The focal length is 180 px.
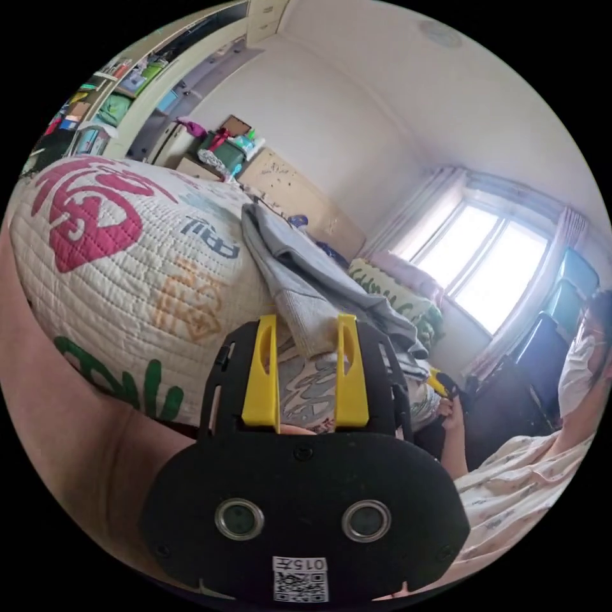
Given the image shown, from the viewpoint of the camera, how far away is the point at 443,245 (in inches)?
70.03

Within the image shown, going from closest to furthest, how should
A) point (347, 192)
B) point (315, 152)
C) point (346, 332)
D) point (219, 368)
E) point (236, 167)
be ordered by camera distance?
point (219, 368)
point (346, 332)
point (236, 167)
point (315, 152)
point (347, 192)

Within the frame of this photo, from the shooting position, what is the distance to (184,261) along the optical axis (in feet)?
0.422

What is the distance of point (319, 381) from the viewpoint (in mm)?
187

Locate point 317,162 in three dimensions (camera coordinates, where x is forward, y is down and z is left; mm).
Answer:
(1719, -1806, -93)

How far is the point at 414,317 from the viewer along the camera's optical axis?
98.6cm

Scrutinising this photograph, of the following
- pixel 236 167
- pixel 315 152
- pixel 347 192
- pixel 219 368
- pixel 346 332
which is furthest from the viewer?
pixel 347 192

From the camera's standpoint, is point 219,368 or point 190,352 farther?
point 190,352

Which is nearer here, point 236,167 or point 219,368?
point 219,368

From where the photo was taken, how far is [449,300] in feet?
4.327

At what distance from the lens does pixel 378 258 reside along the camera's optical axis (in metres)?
1.599

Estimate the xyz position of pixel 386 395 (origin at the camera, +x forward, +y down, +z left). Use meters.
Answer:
(0.068, 0.035, -0.033)

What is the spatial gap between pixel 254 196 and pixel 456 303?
2012 millimetres

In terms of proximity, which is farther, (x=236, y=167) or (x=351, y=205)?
(x=351, y=205)

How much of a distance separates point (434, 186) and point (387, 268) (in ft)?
5.524

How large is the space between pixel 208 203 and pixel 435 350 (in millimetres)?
1644

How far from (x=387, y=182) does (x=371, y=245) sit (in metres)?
1.030

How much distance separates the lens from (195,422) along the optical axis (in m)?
0.122

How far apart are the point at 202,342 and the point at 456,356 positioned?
159.0 centimetres

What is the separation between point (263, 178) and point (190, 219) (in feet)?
6.707

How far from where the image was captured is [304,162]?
5.524ft

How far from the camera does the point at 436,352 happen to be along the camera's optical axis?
1233 mm

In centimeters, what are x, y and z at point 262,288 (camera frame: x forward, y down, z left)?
(17.5, -2.4, 4.8)
